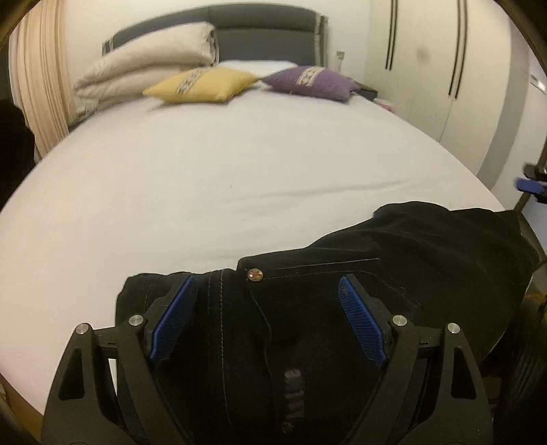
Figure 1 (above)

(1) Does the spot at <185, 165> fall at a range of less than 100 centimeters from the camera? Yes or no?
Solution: yes
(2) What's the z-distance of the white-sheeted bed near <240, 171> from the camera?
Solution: 41.5 centimeters
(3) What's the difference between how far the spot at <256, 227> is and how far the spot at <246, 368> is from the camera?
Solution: 18.6 centimeters
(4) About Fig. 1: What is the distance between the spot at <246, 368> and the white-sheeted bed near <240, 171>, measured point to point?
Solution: 35.9 centimeters
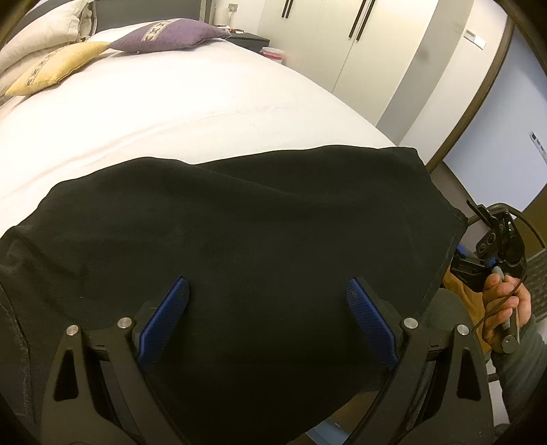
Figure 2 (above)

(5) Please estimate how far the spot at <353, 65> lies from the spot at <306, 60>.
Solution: 47.3 centimeters
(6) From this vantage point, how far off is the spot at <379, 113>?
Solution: 131.0 centimeters
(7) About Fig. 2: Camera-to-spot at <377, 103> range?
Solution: 128.1 centimeters
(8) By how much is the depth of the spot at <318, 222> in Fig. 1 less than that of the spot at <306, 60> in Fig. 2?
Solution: 117.0 centimeters
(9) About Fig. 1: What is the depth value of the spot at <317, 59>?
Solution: 160.2 centimeters
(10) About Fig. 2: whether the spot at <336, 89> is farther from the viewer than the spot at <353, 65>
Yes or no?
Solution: yes
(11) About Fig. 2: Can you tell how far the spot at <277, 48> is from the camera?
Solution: 160.9 centimeters
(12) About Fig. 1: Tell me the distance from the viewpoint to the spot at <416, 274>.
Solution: 19.6 centimeters
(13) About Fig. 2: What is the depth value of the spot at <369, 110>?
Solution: 136.0 centimeters
